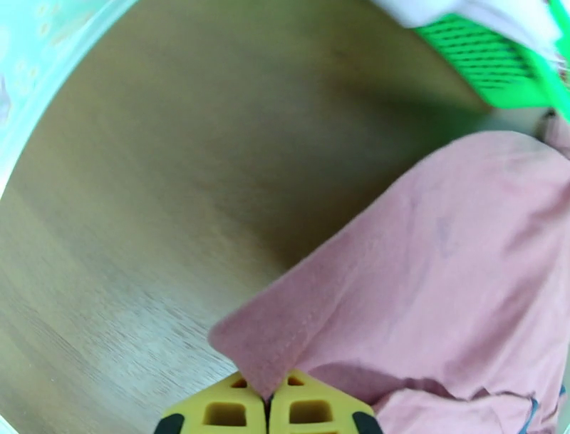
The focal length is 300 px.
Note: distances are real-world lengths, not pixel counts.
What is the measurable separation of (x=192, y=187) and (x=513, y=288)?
0.817 ft

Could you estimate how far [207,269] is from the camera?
164mm

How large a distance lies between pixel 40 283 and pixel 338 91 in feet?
0.76

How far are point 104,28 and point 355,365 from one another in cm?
28.7

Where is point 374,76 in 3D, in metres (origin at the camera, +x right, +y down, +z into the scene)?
(0.068, -0.099, 0.173)

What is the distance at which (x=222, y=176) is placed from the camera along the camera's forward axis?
0.538 feet

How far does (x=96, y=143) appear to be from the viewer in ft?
0.51

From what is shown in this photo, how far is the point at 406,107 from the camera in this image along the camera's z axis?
175 millimetres

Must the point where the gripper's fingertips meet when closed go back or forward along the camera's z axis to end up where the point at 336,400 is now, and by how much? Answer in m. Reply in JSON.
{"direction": "back", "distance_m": 0.025}

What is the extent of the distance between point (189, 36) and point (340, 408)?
20.6 centimetres

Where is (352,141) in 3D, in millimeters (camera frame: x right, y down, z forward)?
(48, -50, 171)

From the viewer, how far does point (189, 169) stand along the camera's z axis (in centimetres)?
16.2

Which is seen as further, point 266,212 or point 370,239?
point 266,212

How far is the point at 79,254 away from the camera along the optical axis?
15.5 centimetres

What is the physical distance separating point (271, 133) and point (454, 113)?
14.1 cm

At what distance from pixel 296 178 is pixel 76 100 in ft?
0.51

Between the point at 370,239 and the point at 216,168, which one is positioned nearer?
the point at 370,239

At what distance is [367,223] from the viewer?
0.14m

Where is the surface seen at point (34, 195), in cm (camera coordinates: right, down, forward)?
(-16.0, -2.0, 15.1)

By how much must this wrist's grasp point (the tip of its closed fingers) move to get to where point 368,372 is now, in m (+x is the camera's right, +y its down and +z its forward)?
(0.059, 0.044, 0.076)

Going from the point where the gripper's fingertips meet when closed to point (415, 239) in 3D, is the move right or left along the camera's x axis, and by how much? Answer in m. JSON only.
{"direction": "right", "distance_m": 0.078}

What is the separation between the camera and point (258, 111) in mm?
165

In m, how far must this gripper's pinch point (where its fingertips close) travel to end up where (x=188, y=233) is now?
0.10

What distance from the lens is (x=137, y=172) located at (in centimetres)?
15.9
